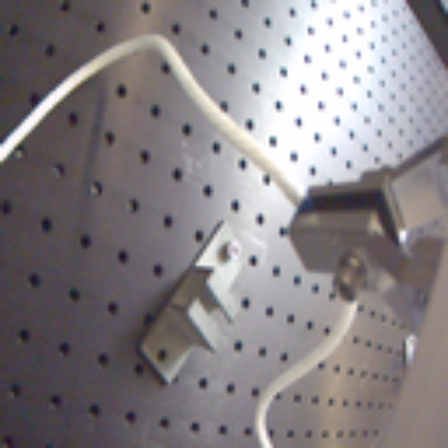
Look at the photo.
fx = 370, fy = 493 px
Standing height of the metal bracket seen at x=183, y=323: 2.8 centimeters
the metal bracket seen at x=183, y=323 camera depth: 23.1 centimeters
